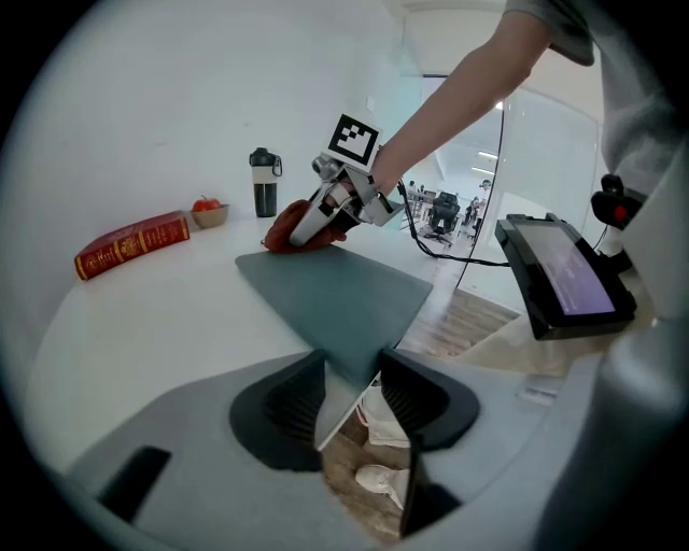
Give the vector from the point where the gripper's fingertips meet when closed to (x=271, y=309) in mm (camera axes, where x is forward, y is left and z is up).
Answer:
(40, 82, 18)

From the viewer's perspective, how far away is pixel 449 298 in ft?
5.53

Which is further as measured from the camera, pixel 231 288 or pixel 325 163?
pixel 325 163

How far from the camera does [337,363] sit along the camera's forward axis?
0.354 feet

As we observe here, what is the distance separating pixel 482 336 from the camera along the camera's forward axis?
3.962 ft

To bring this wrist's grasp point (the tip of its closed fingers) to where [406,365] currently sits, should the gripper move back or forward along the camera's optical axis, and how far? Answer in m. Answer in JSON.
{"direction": "back", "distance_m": 0.027}

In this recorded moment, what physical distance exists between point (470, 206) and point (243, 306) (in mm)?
4427

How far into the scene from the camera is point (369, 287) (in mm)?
172

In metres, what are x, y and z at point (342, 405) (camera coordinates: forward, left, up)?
(0.091, 0.003, -0.089)

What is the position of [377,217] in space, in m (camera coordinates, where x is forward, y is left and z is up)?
(0.234, -0.046, 0.083)

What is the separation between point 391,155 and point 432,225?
10.818 feet

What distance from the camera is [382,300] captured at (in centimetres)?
15.6

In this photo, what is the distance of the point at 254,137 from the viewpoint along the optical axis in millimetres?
412

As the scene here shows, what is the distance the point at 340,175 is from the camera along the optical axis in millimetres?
188

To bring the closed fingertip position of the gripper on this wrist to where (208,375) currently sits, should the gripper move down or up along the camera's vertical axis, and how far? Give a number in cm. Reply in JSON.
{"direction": "down", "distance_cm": 2.1}

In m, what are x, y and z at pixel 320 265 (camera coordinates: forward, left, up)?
(0.206, 0.034, 0.010)

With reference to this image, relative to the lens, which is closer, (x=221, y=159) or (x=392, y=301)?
(x=392, y=301)

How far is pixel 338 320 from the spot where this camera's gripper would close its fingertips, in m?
0.03

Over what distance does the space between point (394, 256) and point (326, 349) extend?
224 millimetres

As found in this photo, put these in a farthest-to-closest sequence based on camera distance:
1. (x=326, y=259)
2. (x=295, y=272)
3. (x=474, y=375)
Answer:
1. (x=326, y=259)
2. (x=295, y=272)
3. (x=474, y=375)

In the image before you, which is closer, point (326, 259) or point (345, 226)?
point (326, 259)

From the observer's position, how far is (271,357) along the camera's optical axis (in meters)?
0.11

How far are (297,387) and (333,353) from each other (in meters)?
0.05

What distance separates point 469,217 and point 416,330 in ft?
11.30

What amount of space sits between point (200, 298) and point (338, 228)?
0.22 meters

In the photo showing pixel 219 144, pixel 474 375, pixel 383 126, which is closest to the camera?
pixel 474 375

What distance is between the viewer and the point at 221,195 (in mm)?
420
